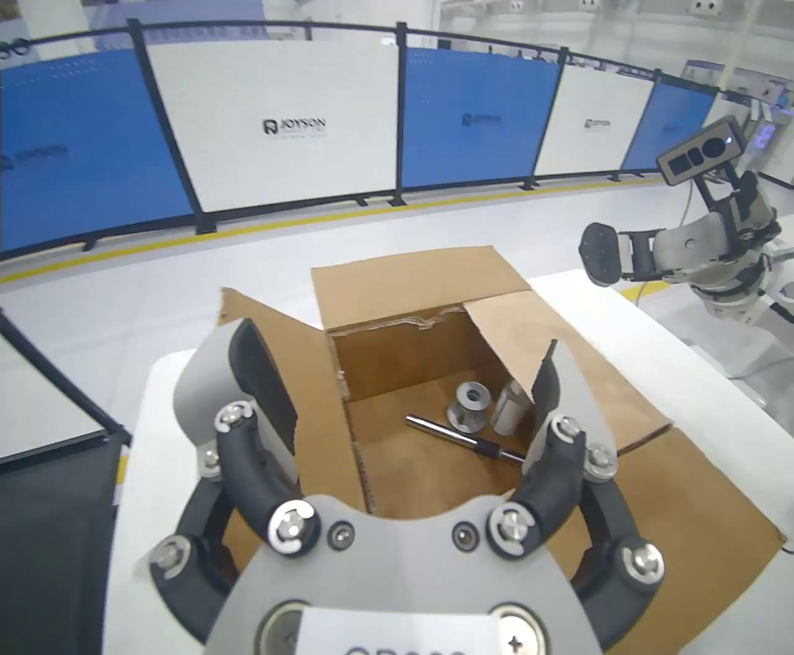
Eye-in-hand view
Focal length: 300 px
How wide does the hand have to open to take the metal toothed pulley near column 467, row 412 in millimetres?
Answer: 49 millimeters.
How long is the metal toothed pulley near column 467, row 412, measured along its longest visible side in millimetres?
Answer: 76 millimeters.
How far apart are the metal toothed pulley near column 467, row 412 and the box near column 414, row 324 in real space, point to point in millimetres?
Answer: 141 millimeters.
